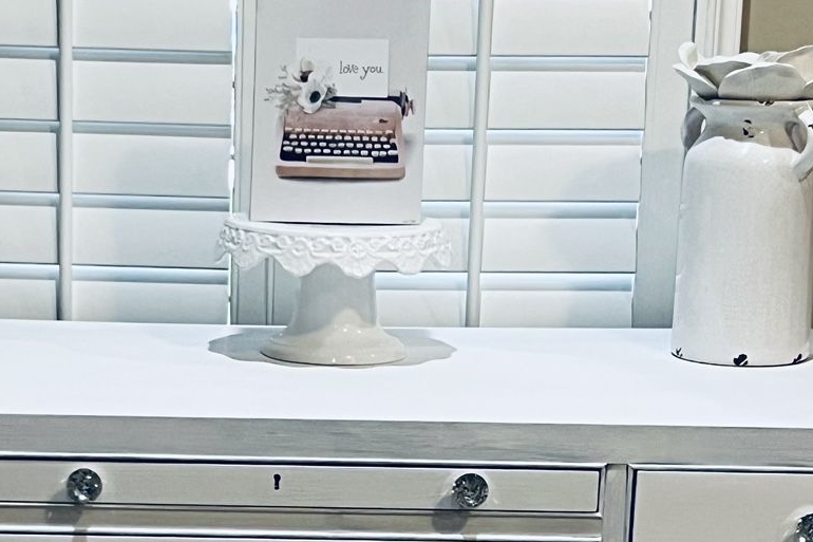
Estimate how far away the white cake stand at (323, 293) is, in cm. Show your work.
Edges: (219, 244), (449, 248)
Real span ≈ 24.1 cm
Span in pixels = sqrt((449 - 219)^2 + (248 - 244)^2) = 230 px
Focal length ≈ 2050 px
Depth = focal length * real span / span in pixels = 2050 * 24.1 / 230 = 214.8 cm
